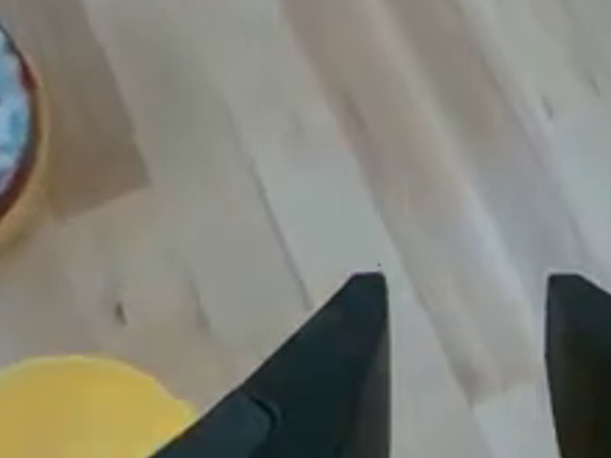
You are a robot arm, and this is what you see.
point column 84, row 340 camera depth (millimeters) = 401
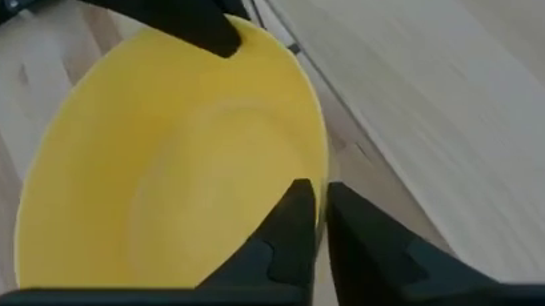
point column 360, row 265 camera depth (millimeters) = 77
